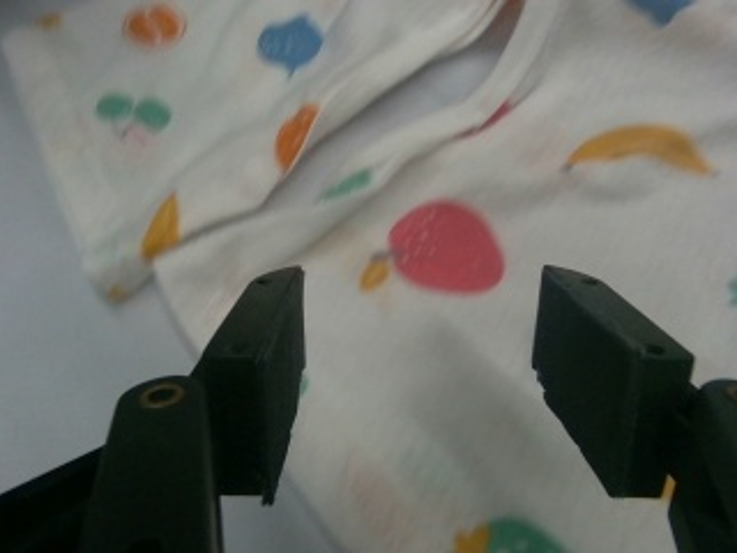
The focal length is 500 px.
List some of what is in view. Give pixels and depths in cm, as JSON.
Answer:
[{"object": "fabric", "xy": [530, 197], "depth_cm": 16.2}]

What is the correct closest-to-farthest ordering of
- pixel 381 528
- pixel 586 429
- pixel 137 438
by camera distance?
pixel 137 438, pixel 586 429, pixel 381 528

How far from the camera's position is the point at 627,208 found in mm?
157

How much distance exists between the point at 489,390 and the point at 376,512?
0.044 meters

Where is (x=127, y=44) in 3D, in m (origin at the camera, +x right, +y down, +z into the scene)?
(-0.103, -0.099, 0.213)

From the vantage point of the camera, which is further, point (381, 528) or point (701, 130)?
point (701, 130)

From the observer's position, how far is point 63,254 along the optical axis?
0.567 feet

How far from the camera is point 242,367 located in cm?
7.0

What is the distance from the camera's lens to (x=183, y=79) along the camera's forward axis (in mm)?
201

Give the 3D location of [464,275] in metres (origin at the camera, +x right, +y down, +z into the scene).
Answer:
(0.029, 0.000, 0.153)

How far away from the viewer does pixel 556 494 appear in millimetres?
126

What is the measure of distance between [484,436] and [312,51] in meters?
0.158

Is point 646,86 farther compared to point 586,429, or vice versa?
point 646,86

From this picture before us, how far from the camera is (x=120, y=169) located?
0.608 feet

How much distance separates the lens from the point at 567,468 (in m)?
0.128

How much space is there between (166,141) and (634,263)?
16.7cm

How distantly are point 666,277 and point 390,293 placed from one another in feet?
0.268

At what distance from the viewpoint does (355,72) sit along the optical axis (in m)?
0.192
